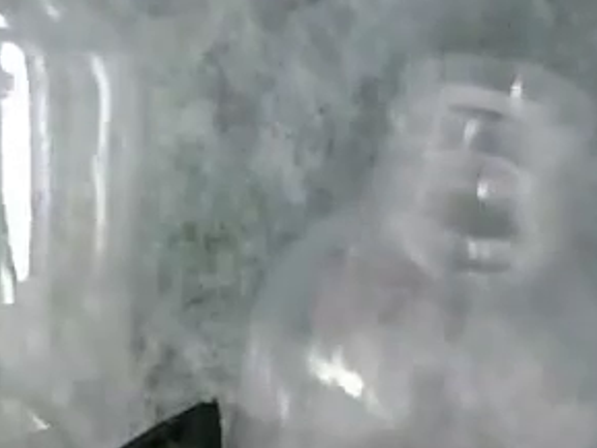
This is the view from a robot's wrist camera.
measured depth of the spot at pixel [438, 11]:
0.101 meters
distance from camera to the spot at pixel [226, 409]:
0.123 meters
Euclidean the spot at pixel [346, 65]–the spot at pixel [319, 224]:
0.019 meters
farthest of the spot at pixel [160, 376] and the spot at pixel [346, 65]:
the spot at pixel [160, 376]
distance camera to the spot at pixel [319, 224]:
0.111 meters
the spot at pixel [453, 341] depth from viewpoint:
0.110 meters
